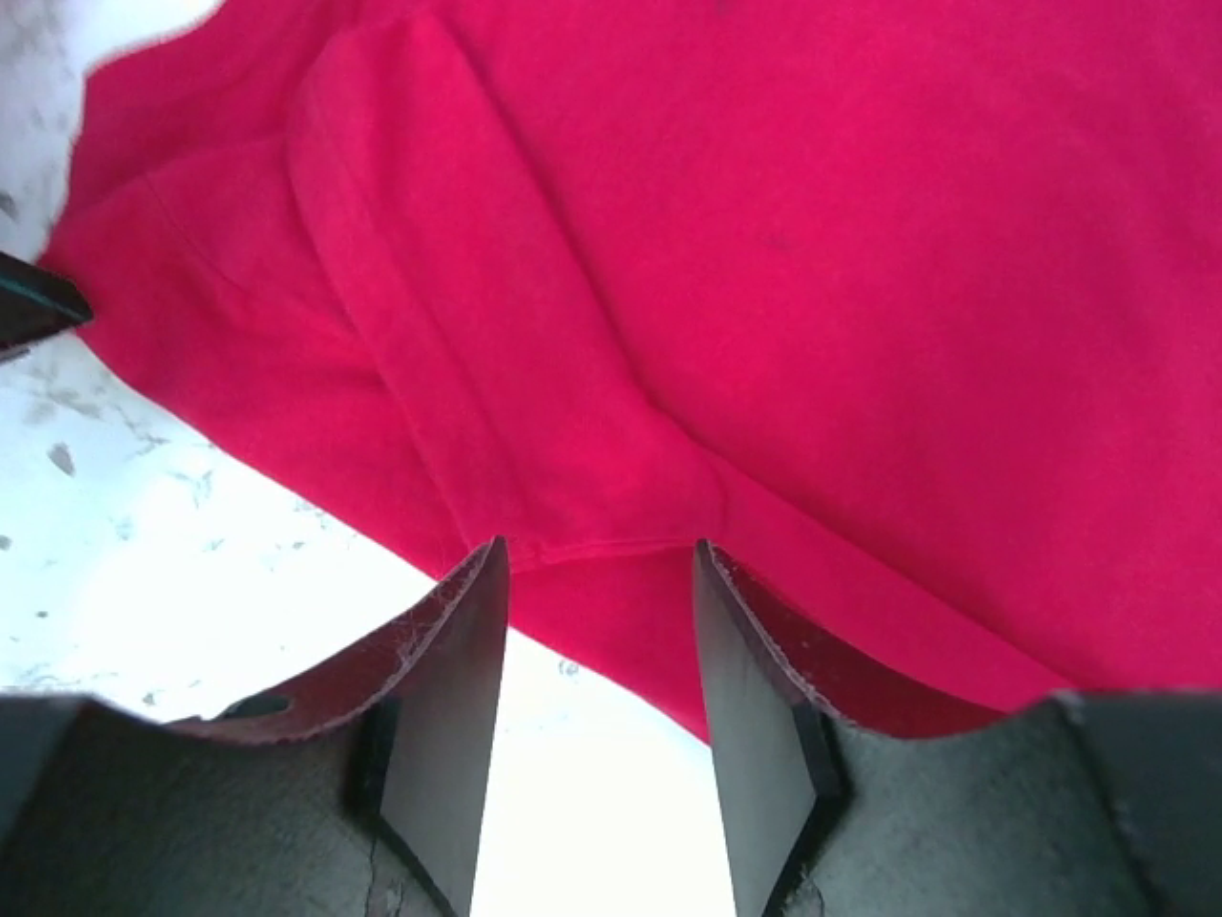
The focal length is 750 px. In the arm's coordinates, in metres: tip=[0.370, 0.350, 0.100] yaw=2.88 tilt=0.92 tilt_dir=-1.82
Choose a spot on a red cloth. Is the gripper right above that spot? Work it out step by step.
Red cloth: pixel (829, 287)
Spot straight below the gripper: (606, 543)
Error right in the image ~ 0.069 m
Error up in the image ~ 0.076 m
Image right, in the arm's axes = (cos(yaw), sin(yaw)) = (cos(2.88), sin(2.88)) = (-0.966, 0.259)
Image up, in the arm's axes = (-sin(yaw), cos(yaw)) = (-0.259, -0.966)
Move = error right * image right + error up * image up = 0.069 * (-0.966, 0.259) + 0.076 * (-0.259, -0.966) = (-0.086, -0.056) m
Goal = tip + move = (0.370, 0.350) + (-0.086, -0.056) = (0.284, 0.294) m
Distance to move = sqrt((-0.086)**2 + (-0.056)**2) = 0.103 m
Lined up (within 0.02 m)? 0.103 >= 0.02, so no
